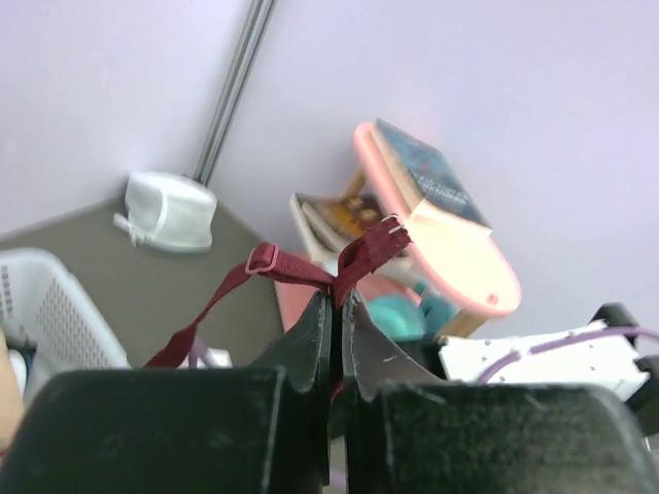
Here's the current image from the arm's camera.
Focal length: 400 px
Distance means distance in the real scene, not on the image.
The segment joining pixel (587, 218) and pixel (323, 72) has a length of 54 centimeters.
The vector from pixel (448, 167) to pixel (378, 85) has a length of 20 centimeters.
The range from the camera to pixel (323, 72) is 77 centimeters.
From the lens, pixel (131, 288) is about 67 centimeters away.
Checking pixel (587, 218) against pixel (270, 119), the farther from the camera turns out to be pixel (270, 119).
